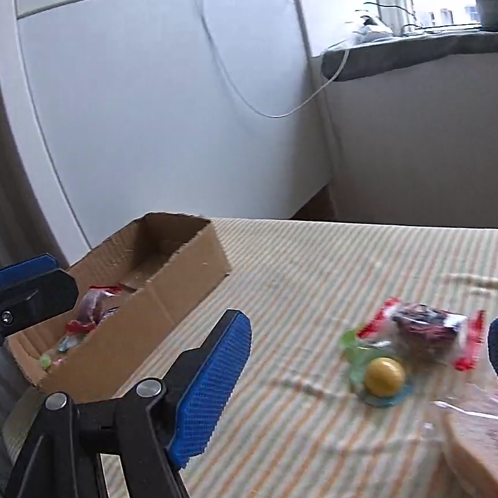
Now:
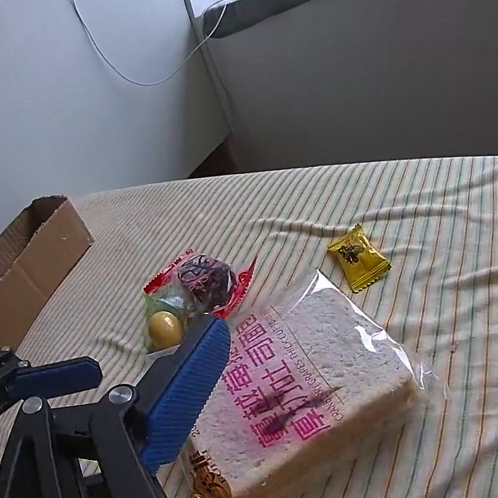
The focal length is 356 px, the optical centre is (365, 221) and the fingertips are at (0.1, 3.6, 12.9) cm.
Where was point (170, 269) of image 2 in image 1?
[380, 315]
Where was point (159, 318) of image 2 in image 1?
[380, 364]
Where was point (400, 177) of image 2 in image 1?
out of view
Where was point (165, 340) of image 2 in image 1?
[393, 388]
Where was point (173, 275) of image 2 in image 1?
[387, 322]
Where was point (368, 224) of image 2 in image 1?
out of view
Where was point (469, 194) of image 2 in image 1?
out of view
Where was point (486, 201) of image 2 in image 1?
out of view
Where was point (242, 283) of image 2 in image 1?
[475, 333]
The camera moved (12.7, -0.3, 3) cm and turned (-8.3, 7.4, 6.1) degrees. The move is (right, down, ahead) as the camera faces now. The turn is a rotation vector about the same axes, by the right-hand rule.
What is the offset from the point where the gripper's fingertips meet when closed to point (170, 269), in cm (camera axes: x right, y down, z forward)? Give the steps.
In image 1: (380, 315)
Lens distortion: too large to triangulate
Estimated depth ≈ 23.5 cm
Right of the camera ≈ -14.6 cm
Down from the camera ≈ 3.6 cm
Offset = (right, down, depth) - fingertips = (-14.6, 3.6, 23.5) - (0.1, 3.6, 12.9) = (-14.7, 0.0, 10.6) cm
Between the fingers? no
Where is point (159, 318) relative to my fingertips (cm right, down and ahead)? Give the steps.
In image 1: (380, 364)
Lens distortion: too large to triangulate
Estimated depth ≈ 20.0 cm
Right of the camera ≈ -13.6 cm
Down from the camera ≈ 6.4 cm
Offset = (right, down, depth) - fingertips = (-13.6, 6.4, 20.0) - (0.1, 3.6, 12.9) = (-13.7, 2.8, 7.1) cm
Between the fingers? no
